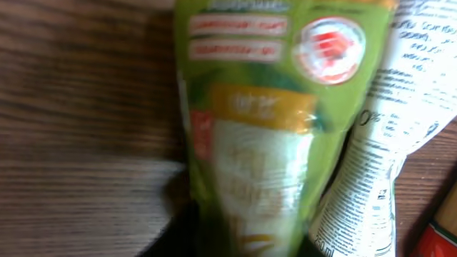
<question>What lateral and vertical jog brings the TCP onto the line toward the green packet @ [280, 56]?
[A] right 15 mm / down 62 mm
[B] right 15 mm / up 62 mm</question>
<answer>B</answer>
<question>The long packet @ [410, 108]: still ahead of the fingertips after they advance 30 mm in the direction they face?
[A] Yes
[B] No</question>
<answer>B</answer>
<question>Estimate how far the long packet @ [410, 108] sits to the left or right of the gripper tips.
[A] left 69 mm
[B] right 69 mm</question>
<answer>B</answer>
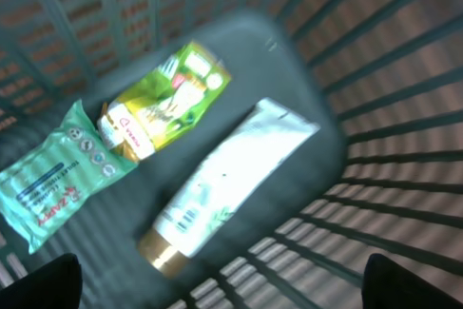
<question>What lateral and vertical jog brings the TCP onto the line toward the basket @ [396, 62]?
[A] right 156 mm / up 34 mm
[B] right 156 mm / down 34 mm
[C] left 156 mm / down 34 mm
[D] left 156 mm / up 34 mm</question>
<answer>A</answer>
<question>The long packet @ [160, 108]: still ahead of the fingertips after they advance 320 mm in the direction they face?
[A] No
[B] Yes</question>
<answer>A</answer>
<question>Estimate how far the teal packet @ [39, 190] sits to the left or right of the gripper tips.
[A] left 161 mm
[B] right 161 mm</question>
<answer>A</answer>
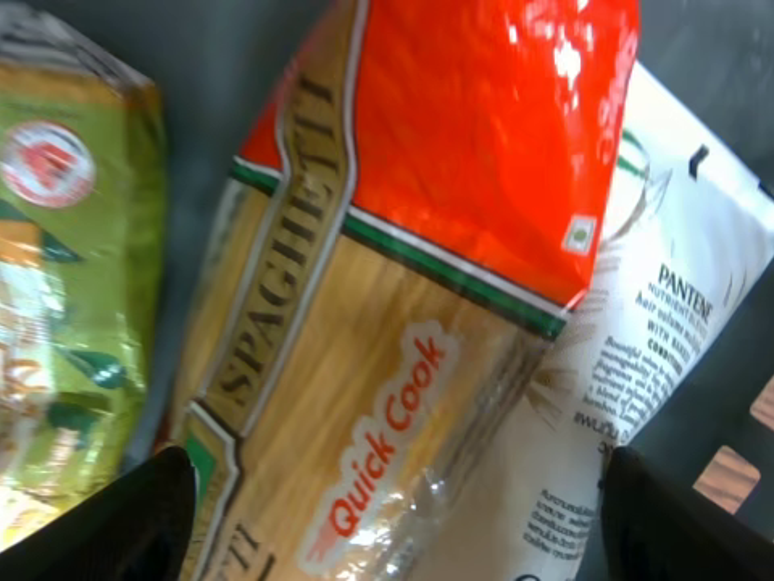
<question>What lateral and vertical jog brings the TCP onto the line toward the green packet @ [20, 137]?
[A] left 64 mm / down 56 mm
[B] left 64 mm / up 56 mm
[C] right 64 mm / down 56 mm
[D] right 64 mm / up 56 mm</question>
<answer>B</answer>
<question>Estimate how far the long packet @ [395, 281] sits to the left or right of the gripper tips. [millimeters] No need to be exact.</question>
<answer>right 2 mm</answer>
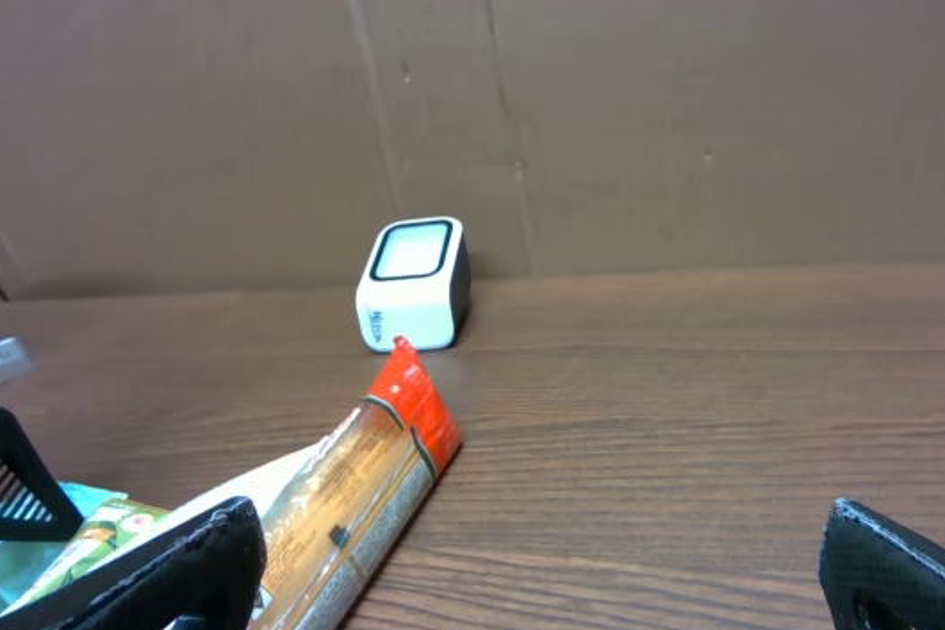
<question>What lateral and vertical jog brings the TCP onto the line toward the teal packet @ [11, 563]?
[A] left 295 mm / up 186 mm
[B] right 295 mm / down 186 mm
[C] left 295 mm / down 186 mm
[D] right 295 mm / up 186 mm</question>
<answer>C</answer>
<question>Estimate how far the long packet @ [343, 507] sits to the left or right of the gripper tips.
[A] right 103 mm
[B] left 103 mm</question>
<answer>B</answer>
